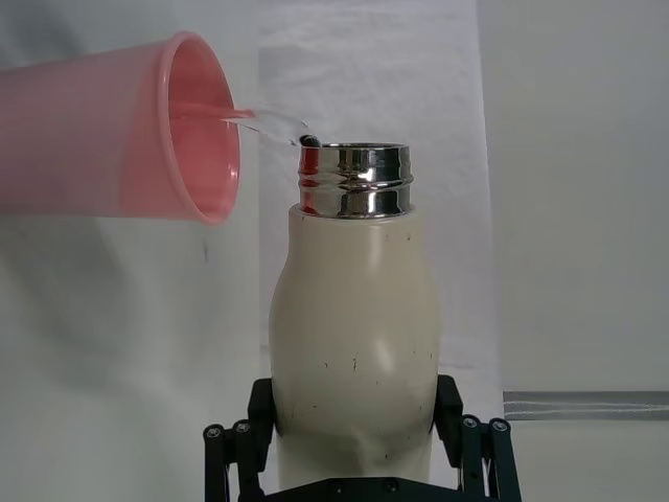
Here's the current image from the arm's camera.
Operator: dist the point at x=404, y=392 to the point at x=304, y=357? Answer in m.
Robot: ~0.035 m
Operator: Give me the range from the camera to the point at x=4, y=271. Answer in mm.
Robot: 158 mm from the camera.
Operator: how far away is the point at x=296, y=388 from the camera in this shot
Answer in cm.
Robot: 14.0 cm or so.
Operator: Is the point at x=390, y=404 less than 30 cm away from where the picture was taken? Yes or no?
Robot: yes
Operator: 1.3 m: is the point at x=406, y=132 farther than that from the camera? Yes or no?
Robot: no
